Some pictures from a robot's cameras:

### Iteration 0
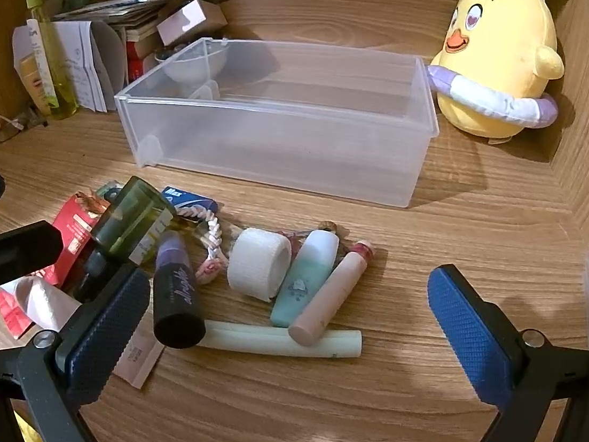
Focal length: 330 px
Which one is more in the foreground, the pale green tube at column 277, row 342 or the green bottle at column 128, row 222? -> the pale green tube
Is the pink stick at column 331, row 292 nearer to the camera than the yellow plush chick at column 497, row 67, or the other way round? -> the pink stick

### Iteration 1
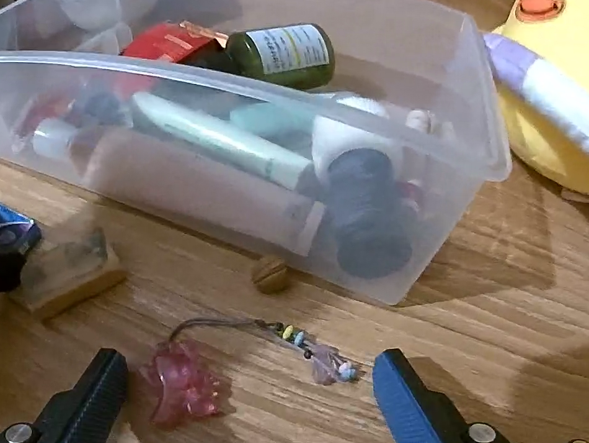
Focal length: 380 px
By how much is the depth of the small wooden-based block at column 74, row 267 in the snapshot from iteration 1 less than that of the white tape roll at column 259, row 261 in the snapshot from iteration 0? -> 4.0 cm
